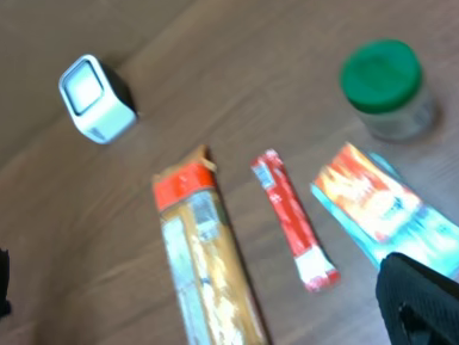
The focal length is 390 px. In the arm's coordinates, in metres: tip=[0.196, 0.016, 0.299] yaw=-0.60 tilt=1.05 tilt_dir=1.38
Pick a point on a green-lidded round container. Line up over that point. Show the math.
Green-lidded round container: pixel (386, 93)
Where the gripper would land: (410, 318)
Offset right in the image ≈ 0.032 m (measured parallel to the ground, though from here the point appears left of the landing spot)
Offset up in the image ≈ 0.165 m
Image right, in the arm's axes = (cos(yaw), sin(yaw)) = (cos(-0.60), sin(-0.60)) = (0.825, -0.565)
Image up, in the arm's axes = (-sin(yaw), cos(yaw)) = (0.565, 0.825)
Move = offset right × image right + offset up × image up = 0.032 × (0.825, -0.565) + 0.165 × (0.565, 0.825) = (0.120, 0.118) m
Goal = tip + move = (0.196, 0.016) + (0.120, 0.118) = (0.316, 0.134) m
Distance to move = √(0.120² + 0.118²) = 0.168 m
Lined up already (within 0.02 m)? 0.168 ≥ 0.02, so no
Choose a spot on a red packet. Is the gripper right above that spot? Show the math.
Red packet: pixel (318, 273)
Where the gripper would land: (410, 318)
Offset right in the image ≈ -0.069 m
Offset up in the image ≈ 0.039 m
Image right, in the arm's axes = (cos(yaw), sin(yaw)) = (cos(-0.60), sin(-0.60)) = (0.825, -0.565)
Image up, in the arm's axes = (-sin(yaw), cos(yaw)) = (0.565, 0.825)
Move = offset right × image right + offset up × image up = -0.069 × (0.825, -0.565) + 0.039 × (0.565, 0.825) = (-0.035, 0.071) m
Goal = tip + move = (0.196, 0.016) + (-0.035, 0.071) = (0.161, 0.087) m
Distance to move = √((-0.035)² + 0.071²) = 0.079 m
Lined up (within 0.02 m)? 0.079 ≥ 0.02, so no
